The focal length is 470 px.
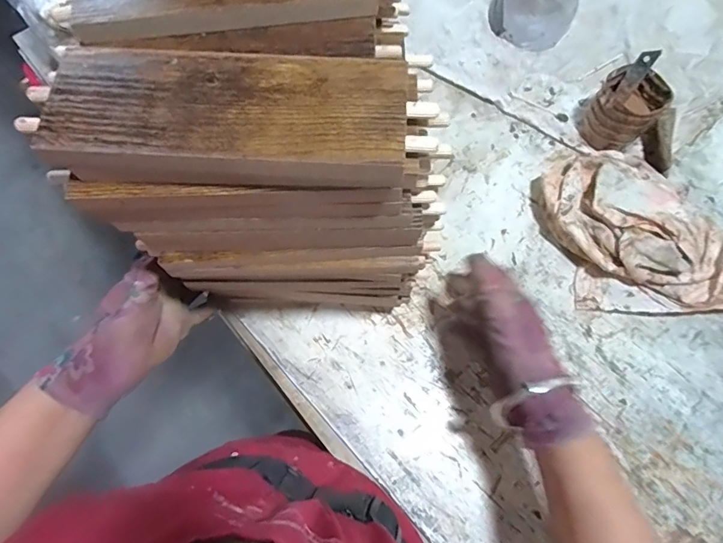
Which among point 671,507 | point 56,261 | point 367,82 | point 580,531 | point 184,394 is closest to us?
point 367,82

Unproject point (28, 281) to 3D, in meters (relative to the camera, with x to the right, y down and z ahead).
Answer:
(-1.129, 0.034, 1.577)

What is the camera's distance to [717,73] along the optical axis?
57.5cm

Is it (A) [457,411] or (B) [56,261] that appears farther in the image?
(B) [56,261]

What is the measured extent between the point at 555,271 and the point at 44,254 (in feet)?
5.564

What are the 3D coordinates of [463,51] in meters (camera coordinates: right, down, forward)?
(0.131, -0.284, 0.599)

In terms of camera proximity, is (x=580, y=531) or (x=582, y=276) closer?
(x=580, y=531)

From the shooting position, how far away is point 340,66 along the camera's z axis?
0.794 ft

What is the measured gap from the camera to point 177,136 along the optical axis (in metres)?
0.231

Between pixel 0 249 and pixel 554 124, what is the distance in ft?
5.792

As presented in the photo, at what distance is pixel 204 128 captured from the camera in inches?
9.13

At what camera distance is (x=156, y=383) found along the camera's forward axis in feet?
4.180

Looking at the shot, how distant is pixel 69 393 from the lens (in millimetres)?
341

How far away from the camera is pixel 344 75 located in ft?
0.788

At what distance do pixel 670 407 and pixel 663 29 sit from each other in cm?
46.2

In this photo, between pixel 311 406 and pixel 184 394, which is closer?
pixel 311 406

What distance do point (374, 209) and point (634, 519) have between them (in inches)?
9.42

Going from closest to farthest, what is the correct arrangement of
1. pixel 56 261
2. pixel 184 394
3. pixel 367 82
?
pixel 367 82
pixel 184 394
pixel 56 261

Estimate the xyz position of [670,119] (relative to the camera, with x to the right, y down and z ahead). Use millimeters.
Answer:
(333, -163, 501)

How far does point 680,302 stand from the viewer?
0.478 m

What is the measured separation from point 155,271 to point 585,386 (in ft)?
1.357

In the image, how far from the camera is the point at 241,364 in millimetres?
1319

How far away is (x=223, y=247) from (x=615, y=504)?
0.966 ft
